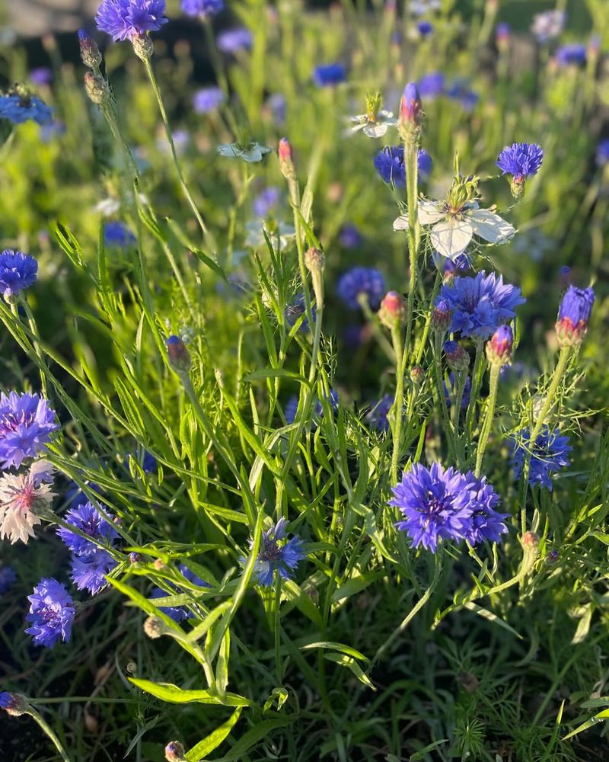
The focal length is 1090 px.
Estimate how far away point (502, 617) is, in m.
0.662
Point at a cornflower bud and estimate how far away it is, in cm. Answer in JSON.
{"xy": [574, 315], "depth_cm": 50.5}
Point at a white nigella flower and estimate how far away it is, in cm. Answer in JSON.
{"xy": [459, 220], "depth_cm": 56.2}
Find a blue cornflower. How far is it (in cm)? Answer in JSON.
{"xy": [480, 303], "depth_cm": 56.3}
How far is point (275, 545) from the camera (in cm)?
56.5
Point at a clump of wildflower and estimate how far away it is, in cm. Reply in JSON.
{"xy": [447, 507], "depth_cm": 52.6}
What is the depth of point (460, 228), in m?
0.556
